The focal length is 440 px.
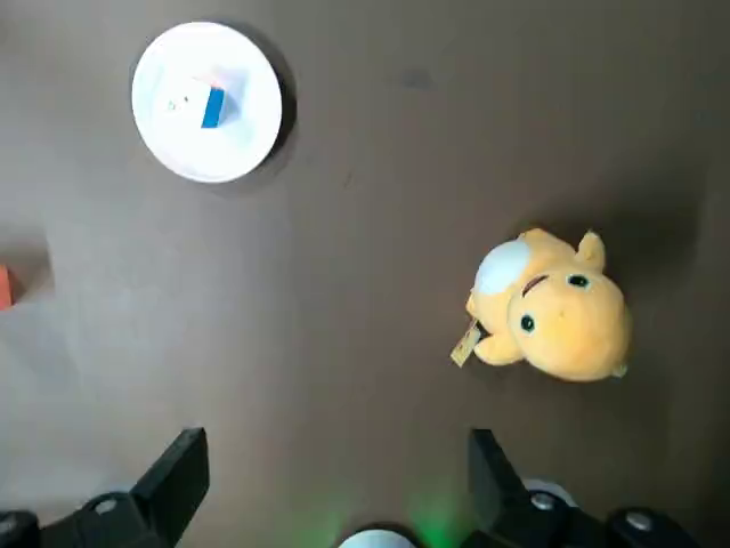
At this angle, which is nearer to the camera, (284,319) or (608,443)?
(284,319)

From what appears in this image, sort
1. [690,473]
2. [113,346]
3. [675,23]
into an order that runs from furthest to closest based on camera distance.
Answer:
[690,473] > [113,346] > [675,23]

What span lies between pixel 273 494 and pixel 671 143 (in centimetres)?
76.2

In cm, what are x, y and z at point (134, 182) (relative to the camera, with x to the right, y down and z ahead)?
(-30.8, -12.4, 58.2)

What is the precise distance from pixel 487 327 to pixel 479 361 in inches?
4.65

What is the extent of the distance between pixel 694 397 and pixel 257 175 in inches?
27.81

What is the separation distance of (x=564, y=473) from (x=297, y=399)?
431 mm

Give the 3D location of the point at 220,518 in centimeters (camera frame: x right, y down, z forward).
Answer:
(-23.8, 39.6, 71.4)

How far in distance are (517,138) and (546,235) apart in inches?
5.09

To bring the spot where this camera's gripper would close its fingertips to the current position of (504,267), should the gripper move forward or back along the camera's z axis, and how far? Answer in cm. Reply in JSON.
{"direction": "forward", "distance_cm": 35.0}

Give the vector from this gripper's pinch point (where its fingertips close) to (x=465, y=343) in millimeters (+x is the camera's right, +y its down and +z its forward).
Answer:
(137, 32, 415)

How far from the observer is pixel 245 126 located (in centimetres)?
55.4

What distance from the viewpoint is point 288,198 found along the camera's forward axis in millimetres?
584

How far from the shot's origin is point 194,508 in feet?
0.427

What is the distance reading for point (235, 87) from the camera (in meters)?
0.543

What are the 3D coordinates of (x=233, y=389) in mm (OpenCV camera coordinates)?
(-198, 169, 655)

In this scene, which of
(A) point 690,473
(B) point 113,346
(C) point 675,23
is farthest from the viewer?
(A) point 690,473

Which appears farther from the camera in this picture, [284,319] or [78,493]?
[78,493]

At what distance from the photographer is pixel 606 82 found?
1.782ft

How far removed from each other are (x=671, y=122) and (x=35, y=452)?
1.026 m

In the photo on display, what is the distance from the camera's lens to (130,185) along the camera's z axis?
58.3 centimetres

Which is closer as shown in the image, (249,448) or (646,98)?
(646,98)

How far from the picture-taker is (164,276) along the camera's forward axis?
0.613 meters

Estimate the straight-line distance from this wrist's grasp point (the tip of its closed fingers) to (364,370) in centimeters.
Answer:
49.7

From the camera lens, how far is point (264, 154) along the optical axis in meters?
0.552

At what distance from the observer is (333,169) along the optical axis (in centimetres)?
57.4

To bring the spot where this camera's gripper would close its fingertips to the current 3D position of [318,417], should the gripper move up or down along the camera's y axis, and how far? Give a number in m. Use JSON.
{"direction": "down", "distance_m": 0.158}
